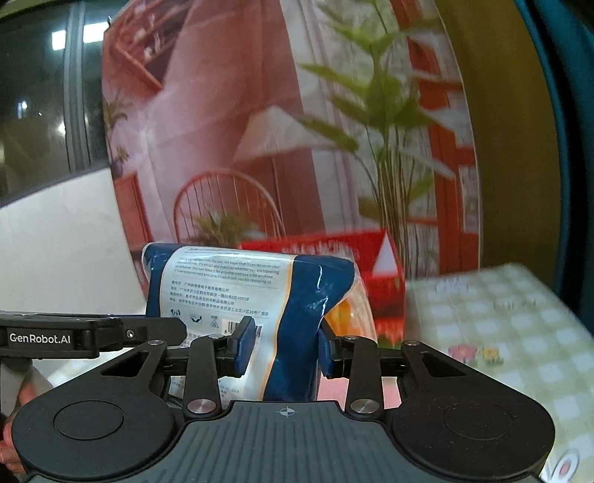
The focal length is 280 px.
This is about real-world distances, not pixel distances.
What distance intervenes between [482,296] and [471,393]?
49.6 cm

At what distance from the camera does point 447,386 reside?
0.06m

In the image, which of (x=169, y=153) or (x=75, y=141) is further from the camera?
(x=75, y=141)

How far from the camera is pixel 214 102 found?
2.276 feet

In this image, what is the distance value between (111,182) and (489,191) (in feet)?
4.70

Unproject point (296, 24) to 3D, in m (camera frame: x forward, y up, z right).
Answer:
(0.524, 0.613, 0.024)

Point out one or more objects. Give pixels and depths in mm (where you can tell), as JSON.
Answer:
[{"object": "pack", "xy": [230, 282]}, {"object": "pale green checked cloth", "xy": [501, 316], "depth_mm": 356}]

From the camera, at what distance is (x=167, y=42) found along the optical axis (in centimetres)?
66.5

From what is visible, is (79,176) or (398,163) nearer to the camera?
(398,163)

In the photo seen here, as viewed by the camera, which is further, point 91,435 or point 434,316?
point 434,316

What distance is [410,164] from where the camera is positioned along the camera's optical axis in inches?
22.27

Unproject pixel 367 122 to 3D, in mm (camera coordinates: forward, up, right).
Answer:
(570, 321, 186)

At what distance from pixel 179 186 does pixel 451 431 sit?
941mm

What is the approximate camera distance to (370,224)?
0.66 m

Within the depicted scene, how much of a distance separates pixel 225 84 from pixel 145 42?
477 millimetres

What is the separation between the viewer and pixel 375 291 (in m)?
0.31

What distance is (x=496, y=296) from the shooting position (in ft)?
1.35

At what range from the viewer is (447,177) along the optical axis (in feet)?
1.77
